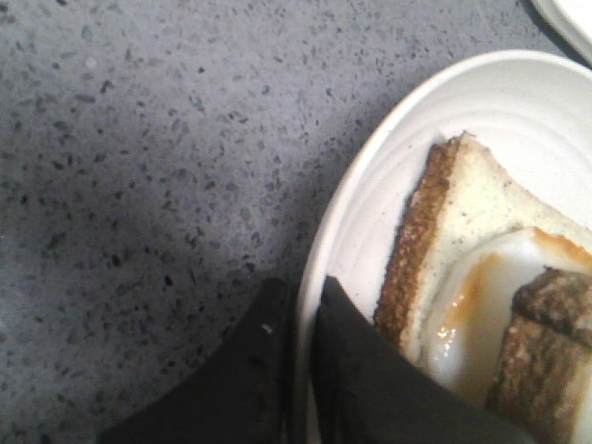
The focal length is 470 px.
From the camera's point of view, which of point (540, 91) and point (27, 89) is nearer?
point (27, 89)

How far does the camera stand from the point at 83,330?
10.5 cm

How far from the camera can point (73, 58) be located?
10.5 centimetres

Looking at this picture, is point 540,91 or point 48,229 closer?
point 48,229

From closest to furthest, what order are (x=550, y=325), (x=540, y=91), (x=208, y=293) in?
(x=550, y=325), (x=208, y=293), (x=540, y=91)

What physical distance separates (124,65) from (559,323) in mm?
110

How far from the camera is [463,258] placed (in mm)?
130

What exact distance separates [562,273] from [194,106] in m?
0.092

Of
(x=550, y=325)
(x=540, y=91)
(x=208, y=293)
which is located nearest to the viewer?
(x=550, y=325)

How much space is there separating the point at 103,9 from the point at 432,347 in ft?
0.376

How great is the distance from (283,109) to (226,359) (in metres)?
0.074

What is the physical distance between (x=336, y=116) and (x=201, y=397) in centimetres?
9.3

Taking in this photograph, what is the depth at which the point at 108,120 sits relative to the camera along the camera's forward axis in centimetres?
10.8

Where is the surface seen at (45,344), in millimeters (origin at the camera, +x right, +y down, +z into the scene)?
(-52, 25, 101)

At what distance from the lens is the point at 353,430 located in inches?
2.55

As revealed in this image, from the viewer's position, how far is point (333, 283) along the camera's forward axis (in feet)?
0.370

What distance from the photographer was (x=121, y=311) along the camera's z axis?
10.8 centimetres

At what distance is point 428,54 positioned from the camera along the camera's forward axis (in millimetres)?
158

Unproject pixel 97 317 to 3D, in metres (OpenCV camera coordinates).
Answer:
(-0.044, 0.021, 0.106)

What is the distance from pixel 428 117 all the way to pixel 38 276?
4.46 inches

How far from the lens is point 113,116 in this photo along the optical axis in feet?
0.356

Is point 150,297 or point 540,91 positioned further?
point 540,91

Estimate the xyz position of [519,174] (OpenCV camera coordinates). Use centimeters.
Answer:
(8.1, -1.7, 17.1)
